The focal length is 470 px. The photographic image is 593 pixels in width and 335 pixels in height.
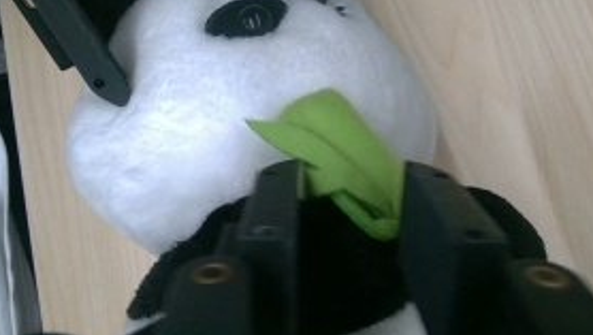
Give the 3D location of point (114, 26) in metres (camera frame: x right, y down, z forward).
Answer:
(-0.062, -0.048, 0.159)

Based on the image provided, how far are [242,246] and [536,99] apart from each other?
213 mm

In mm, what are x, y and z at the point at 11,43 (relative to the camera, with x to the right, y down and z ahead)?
(-166, -72, 270)

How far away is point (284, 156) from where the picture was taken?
0.12m

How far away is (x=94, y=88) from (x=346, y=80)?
72 mm

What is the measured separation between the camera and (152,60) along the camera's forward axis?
0.14m

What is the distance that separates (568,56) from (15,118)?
11.79 inches

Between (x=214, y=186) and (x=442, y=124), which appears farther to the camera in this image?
(x=442, y=124)

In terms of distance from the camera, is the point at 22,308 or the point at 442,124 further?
the point at 22,308

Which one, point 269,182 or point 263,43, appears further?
point 263,43

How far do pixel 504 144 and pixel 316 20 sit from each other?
0.14 metres

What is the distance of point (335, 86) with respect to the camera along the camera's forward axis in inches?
4.70

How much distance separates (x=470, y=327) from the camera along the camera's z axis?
2.85 inches

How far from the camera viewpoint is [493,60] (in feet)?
0.79

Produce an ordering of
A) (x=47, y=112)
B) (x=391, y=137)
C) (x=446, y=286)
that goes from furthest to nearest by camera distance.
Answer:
(x=47, y=112), (x=391, y=137), (x=446, y=286)

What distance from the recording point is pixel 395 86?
12.8 centimetres

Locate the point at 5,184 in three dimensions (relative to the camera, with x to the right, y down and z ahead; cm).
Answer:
(-20.6, 1.2, 33.0)

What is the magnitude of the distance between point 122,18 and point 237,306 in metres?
0.13

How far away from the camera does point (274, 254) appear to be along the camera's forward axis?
0.07 meters

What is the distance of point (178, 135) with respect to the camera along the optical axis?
0.13m

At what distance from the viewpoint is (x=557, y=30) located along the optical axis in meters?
0.24

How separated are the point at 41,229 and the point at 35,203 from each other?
1.5 centimetres

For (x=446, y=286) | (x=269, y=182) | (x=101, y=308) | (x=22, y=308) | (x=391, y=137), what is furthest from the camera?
(x=22, y=308)
